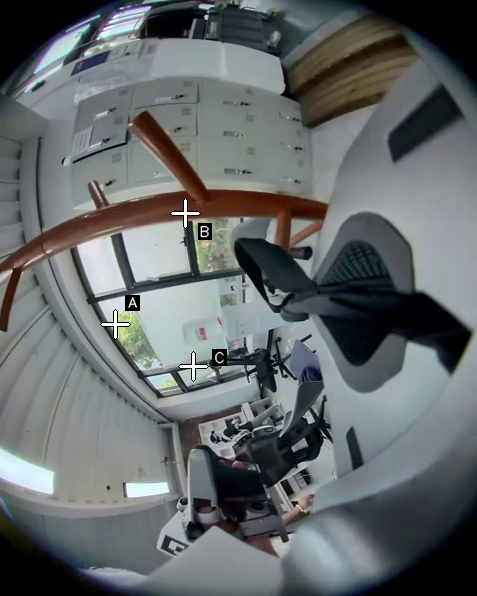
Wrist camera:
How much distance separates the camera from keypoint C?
248 centimetres
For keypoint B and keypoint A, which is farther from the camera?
keypoint A
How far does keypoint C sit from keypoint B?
289 centimetres
